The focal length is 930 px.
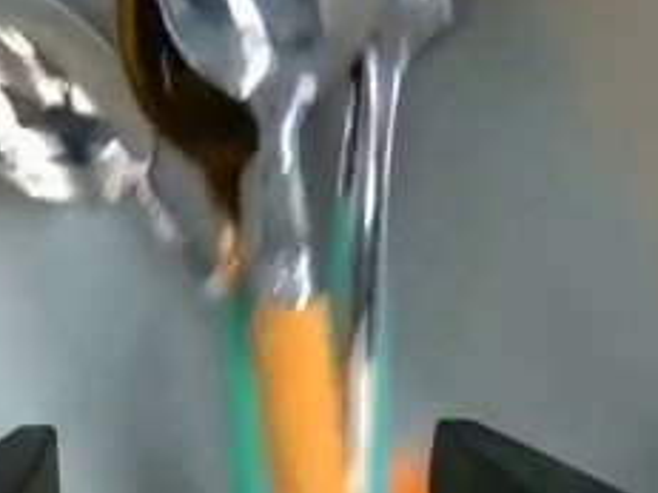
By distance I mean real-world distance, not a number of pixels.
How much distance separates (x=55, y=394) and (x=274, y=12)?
100 mm

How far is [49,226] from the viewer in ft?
0.651

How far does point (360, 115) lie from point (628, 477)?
98mm

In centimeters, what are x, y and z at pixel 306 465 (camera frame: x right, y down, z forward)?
(-0.4, 3.9, 16.5)

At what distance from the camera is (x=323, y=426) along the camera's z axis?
16.7 centimetres

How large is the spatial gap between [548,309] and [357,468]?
0.181ft

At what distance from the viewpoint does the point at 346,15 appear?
0.160 metres

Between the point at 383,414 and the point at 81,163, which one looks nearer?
the point at 81,163

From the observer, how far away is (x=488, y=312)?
201mm

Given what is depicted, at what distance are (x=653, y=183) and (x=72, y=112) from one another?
0.114m

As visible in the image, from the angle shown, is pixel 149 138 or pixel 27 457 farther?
pixel 149 138

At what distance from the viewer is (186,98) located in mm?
165

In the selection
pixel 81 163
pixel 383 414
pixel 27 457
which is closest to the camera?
pixel 27 457

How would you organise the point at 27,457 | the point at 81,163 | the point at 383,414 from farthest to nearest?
the point at 383,414
the point at 81,163
the point at 27,457

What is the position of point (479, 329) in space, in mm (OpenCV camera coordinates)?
(31, 18, 201)

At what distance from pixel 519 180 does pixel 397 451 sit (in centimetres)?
6.1

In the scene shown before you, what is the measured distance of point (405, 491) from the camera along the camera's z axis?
20.1 centimetres

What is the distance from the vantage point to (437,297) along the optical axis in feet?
0.660

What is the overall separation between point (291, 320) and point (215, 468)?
55 millimetres

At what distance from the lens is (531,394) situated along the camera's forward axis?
202mm

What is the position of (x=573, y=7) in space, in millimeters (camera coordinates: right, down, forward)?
(45, -45, 190)

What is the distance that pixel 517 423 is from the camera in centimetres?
20.3
